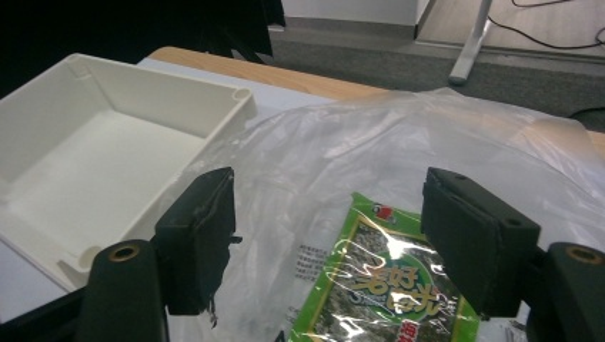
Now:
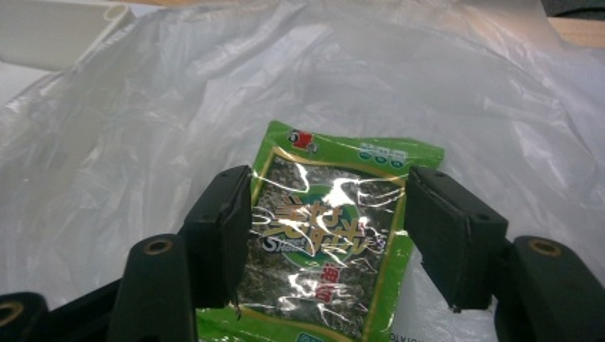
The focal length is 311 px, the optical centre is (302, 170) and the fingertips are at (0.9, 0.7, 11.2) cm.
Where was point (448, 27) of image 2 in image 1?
[514, 143]
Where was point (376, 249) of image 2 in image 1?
[447, 312]
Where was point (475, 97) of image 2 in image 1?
[536, 199]
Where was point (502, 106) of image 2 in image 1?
[560, 209]
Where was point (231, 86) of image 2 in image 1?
[320, 158]
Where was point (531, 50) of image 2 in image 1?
[581, 167]
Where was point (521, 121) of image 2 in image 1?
[576, 223]
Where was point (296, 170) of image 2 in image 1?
[377, 236]
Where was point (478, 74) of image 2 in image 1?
[539, 181]
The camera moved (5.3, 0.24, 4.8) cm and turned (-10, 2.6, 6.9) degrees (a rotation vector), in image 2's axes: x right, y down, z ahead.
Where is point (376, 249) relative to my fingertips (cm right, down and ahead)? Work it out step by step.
Same point in image 1: (447, 312)
Lens distortion: small
Corrected for the turn = (447, 312) rotated by (10, -2.6, -6.9) degrees = (434, 233)
Parallax in x = 434 - 376 = 58 px
Pixels from centre = 434 - 302 = 132 px
Depth = (focal length * move right - pixels from centre * move ahead) / parallax = (311 * 5.3 - 132 * 4.8) / 58 = (1648.3 - 633.6) / 58 = 1014.7 / 58 = 17.5 cm
Right of the camera = (x - centre x) * depth / focal length = (376 - 302) * 17.5 / 311 = 4.2 cm
Down from the camera = (y - centre y) * depth / focal length = (249 - 170) * 17.5 / 311 = 4.4 cm
From the fingertips = (right, down, depth) - fingertips = (4.2, 4.4, 17.5) - (0.9, 0.7, 11.2) = (3.3, 3.7, 6.3) cm
Would closing now pinch that exact spot? no
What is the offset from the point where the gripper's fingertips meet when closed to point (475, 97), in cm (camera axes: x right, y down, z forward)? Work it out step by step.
Same point in image 1: (536, 199)
Lens distortion: small
Corrected for the turn = (536, 199) rotated by (10, -2.6, -6.9) degrees = (515, 118)
Parallax in x = 515 - 475 = 40 px
Pixels from centre = 515 - 302 = 213 px
Depth = (focal length * move right - pixels from centre * move ahead) / parallax = (311 * 5.3 - 213 * 4.8) / 40 = (1648.3 - 1022.4) / 40 = 625.9 / 40 = 15.6 cm
Right of the camera = (x - centre x) * depth / focal length = (475 - 302) * 15.6 / 311 = 8.7 cm
Down from the camera = (y - centre y) * depth / focal length = (97 - 170) * 15.6 / 311 = -3.7 cm
From the fingertips = (right, down, depth) - fingertips = (8.7, -3.7, 15.6) - (0.9, 0.7, 11.2) = (7.8, -4.4, 4.4) cm
Would closing now pinch that exact spot? no
